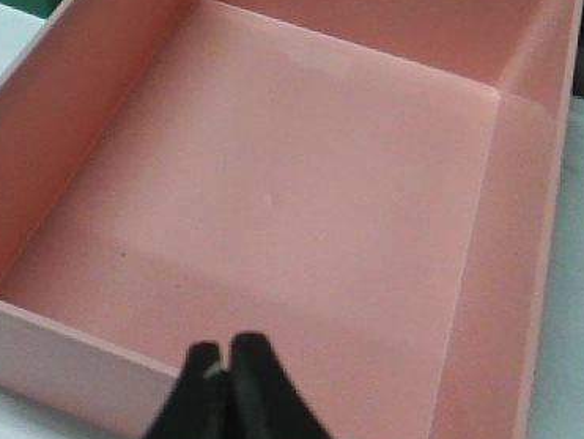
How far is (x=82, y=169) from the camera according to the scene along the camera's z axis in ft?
1.371

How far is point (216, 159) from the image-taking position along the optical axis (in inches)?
17.24

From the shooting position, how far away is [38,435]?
0.336 meters

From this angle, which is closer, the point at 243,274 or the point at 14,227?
the point at 14,227

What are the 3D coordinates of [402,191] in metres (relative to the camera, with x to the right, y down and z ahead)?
(0.062, -0.016, 0.447)

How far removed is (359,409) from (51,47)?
0.219m

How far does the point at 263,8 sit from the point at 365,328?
0.236m

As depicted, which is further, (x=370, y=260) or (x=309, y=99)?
(x=309, y=99)

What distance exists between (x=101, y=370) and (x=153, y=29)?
25.7 cm

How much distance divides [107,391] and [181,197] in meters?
0.148

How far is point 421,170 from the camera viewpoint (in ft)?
1.504

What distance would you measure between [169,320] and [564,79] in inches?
8.69

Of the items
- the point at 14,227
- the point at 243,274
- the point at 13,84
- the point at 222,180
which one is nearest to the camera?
the point at 13,84

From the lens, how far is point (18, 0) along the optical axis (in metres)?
0.482

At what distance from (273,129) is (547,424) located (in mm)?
211

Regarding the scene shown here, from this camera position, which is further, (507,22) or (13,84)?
(507,22)

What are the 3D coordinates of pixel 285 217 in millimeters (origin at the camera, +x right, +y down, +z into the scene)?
(-3, -1, 423)

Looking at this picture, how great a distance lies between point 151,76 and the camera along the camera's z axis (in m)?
0.468

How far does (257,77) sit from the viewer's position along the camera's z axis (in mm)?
482

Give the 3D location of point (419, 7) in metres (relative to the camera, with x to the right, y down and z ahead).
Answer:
(0.078, -0.131, 0.482)

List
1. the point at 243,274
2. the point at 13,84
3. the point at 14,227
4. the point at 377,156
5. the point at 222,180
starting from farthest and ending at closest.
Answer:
the point at 377,156 > the point at 222,180 > the point at 243,274 > the point at 14,227 > the point at 13,84

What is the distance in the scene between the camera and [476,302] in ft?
1.229

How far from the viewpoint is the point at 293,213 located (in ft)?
1.397
